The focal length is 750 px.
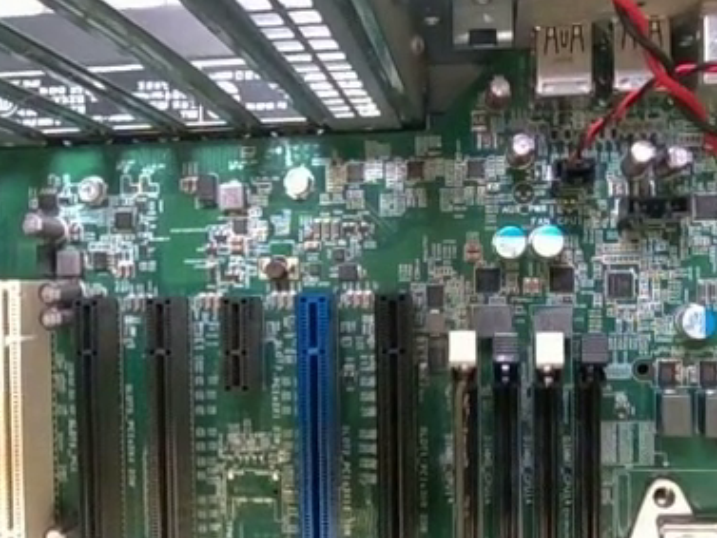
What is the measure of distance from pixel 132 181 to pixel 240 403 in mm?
69

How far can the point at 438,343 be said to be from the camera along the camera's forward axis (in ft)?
0.643

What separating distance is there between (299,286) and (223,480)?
2.26 inches

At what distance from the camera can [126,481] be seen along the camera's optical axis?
0.209 metres

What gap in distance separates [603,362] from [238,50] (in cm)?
10.4

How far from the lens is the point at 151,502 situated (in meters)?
0.202

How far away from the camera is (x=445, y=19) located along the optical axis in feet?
0.582

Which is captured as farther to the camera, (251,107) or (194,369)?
(194,369)

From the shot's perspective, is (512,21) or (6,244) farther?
(6,244)

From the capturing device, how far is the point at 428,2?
168mm

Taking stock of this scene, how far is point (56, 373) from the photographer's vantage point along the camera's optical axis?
0.699ft

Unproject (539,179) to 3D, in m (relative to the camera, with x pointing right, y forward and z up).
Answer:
(0.047, 0.193, 0.023)

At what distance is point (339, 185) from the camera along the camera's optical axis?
203 mm

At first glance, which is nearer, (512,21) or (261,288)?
(512,21)

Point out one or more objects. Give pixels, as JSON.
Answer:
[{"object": "twisted red-and-black wire", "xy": [691, 75]}]

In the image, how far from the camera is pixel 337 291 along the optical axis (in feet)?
0.661

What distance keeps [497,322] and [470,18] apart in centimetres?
7.2

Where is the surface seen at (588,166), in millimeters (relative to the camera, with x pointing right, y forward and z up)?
(54, 173, 24)
